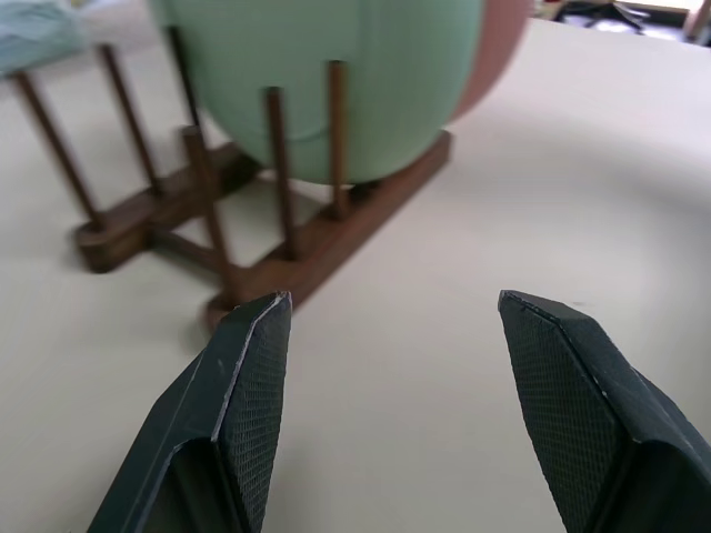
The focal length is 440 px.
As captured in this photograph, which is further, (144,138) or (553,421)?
(144,138)

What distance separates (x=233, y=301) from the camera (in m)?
0.186

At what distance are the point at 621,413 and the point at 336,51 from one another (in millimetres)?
171

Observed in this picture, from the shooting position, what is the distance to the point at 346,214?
0.771 ft

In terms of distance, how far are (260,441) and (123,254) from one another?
189mm

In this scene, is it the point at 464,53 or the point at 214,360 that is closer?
the point at 214,360

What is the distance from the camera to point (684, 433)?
0.194 feet

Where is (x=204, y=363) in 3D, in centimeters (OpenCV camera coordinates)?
(-2.4, 1.5, 7.0)

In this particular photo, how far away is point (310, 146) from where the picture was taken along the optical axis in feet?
0.730

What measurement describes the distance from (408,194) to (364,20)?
118 mm

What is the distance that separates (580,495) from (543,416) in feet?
0.051

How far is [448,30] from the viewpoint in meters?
0.168

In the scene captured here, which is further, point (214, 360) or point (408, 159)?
point (408, 159)

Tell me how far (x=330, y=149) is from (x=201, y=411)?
0.540 feet

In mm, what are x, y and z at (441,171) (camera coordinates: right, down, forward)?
(58, -66, 300)

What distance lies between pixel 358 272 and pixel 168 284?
0.315 ft

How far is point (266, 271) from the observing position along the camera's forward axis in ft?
0.671

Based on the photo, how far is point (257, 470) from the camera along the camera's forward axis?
0.072m

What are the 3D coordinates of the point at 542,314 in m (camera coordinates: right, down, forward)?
(0.035, 0.009, 0.083)

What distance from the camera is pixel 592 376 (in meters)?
0.065

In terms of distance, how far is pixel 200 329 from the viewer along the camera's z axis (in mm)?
199
